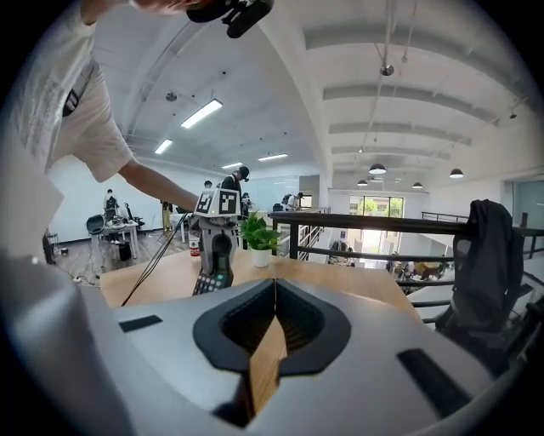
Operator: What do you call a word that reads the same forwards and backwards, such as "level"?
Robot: A word that reads the same in both directions is called a palindrome.
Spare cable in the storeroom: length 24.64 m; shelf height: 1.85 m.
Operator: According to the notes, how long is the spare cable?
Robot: The spare cable is 24.64 m long.
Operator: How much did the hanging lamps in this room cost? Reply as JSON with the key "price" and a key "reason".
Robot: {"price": null, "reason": "The photo can't show what the lamps cost."}
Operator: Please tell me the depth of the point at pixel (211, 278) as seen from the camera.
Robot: 0.25 meters.
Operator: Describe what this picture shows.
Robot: A wide-angle view past a gripper shows a wooden table by a railing in a bright, white-ceilinged room, with a person in a light short-sleeved top reaching in from the left.
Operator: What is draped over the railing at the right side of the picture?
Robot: It looks like a dark piece of clothing, such as a jacket.
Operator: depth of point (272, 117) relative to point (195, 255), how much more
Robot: 2.58 meters.
